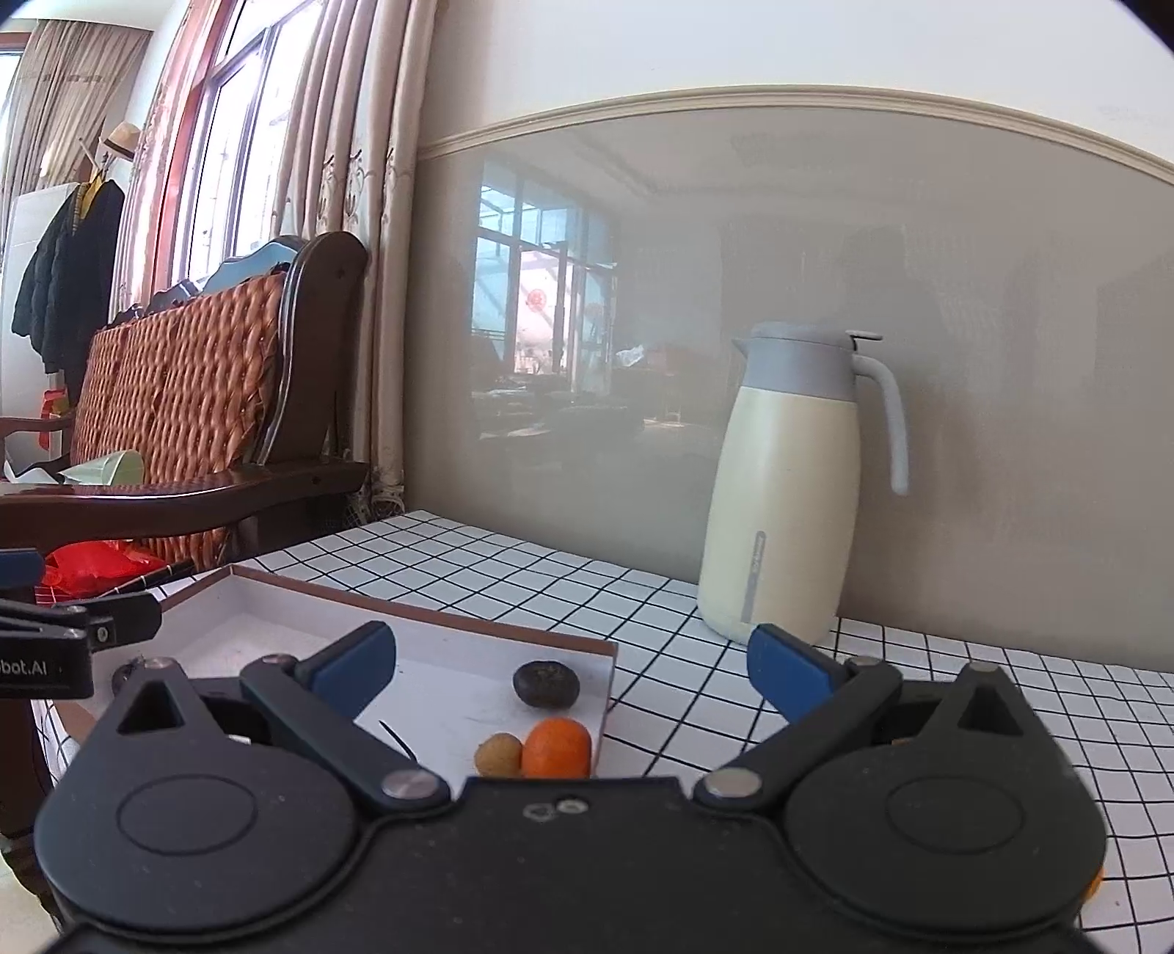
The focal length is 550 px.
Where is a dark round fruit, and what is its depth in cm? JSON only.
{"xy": [547, 684], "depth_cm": 33.5}
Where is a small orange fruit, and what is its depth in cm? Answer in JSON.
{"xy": [557, 748], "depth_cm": 26.1}
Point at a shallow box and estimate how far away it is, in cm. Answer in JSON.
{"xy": [440, 624], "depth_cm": 37.5}
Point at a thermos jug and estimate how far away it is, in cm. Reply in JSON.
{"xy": [785, 484], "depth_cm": 41.1}
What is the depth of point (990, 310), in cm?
40.2
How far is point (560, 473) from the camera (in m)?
0.682
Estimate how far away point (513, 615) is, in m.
0.487
